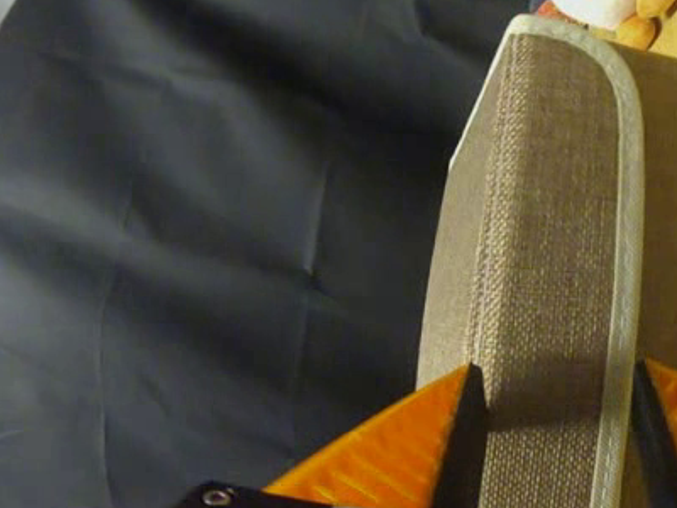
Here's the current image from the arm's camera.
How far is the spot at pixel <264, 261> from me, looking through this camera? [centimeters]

It's about 96.2 cm away.

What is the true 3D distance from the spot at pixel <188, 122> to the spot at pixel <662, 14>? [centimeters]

Around 84.2 cm, point to point.

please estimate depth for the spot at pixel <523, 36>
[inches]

Close to 6.5 in.

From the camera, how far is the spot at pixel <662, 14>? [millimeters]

I'd say 371 mm.

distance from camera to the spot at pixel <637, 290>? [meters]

Around 0.148 m.

